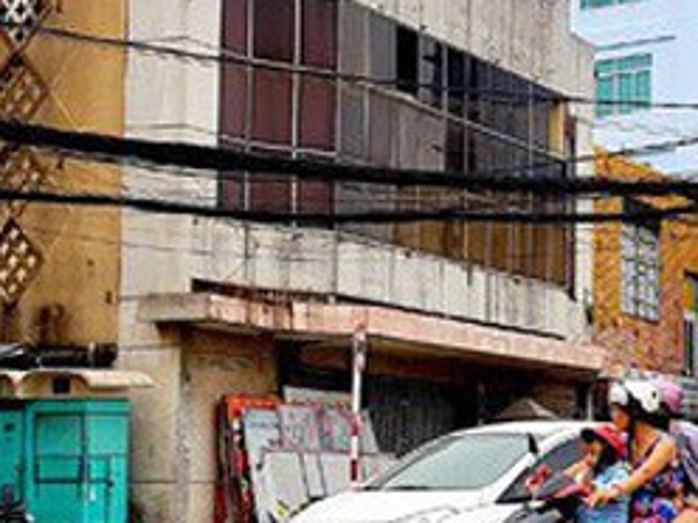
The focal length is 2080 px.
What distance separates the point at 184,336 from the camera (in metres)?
29.7

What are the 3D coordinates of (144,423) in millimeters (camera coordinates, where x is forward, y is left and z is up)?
(29618, 2920, -2315)

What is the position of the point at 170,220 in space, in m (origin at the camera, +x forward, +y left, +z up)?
(29.46, 2.54, 0.58)

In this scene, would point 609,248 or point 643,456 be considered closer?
point 643,456

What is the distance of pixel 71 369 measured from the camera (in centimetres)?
2854

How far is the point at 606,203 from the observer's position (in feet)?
140

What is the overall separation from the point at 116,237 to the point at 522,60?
1104cm

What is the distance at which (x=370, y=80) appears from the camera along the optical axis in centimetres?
3201

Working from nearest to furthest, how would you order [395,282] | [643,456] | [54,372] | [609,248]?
[643,456], [54,372], [395,282], [609,248]

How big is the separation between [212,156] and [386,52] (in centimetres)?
1227

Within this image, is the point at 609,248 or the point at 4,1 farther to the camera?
the point at 609,248

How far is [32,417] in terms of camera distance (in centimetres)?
2900

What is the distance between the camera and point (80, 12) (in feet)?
101

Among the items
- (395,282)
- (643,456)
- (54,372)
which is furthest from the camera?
(395,282)

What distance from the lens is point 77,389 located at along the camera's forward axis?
28.7 meters

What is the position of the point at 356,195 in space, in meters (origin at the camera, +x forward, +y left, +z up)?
(32.98, -0.11, 1.05)

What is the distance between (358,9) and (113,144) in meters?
12.8

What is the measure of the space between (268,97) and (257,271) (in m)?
2.66

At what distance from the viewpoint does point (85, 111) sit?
30.3m

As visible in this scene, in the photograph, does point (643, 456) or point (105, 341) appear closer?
point (643, 456)

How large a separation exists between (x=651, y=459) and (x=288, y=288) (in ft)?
68.9

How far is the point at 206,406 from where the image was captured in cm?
3021

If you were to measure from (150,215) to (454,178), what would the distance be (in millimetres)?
8747
